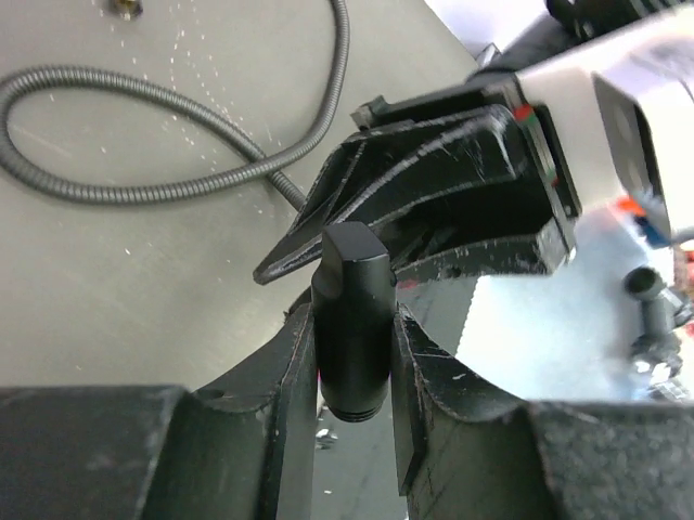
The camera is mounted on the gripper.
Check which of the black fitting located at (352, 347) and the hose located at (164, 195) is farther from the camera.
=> The hose
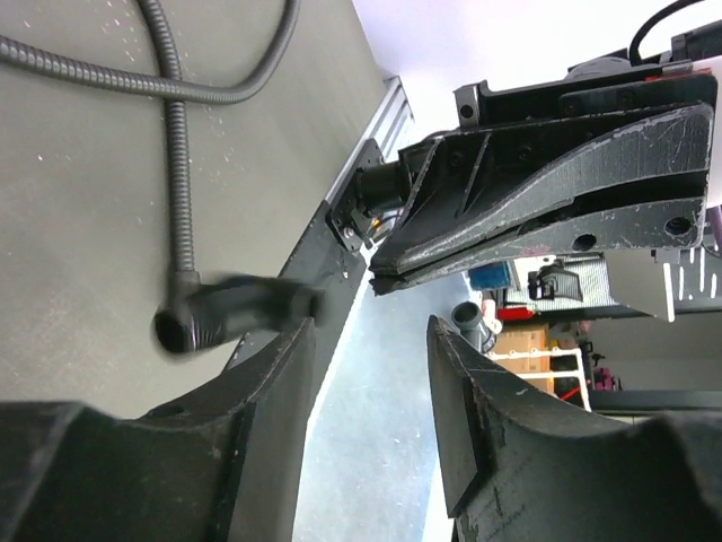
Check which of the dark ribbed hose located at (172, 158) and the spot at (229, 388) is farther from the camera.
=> The dark ribbed hose located at (172, 158)
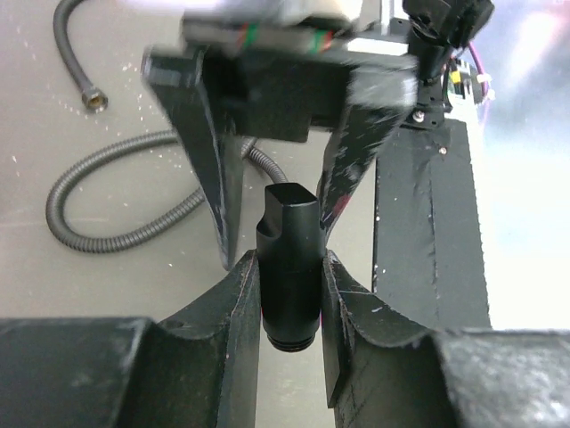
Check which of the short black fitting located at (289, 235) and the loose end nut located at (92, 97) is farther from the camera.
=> The loose end nut
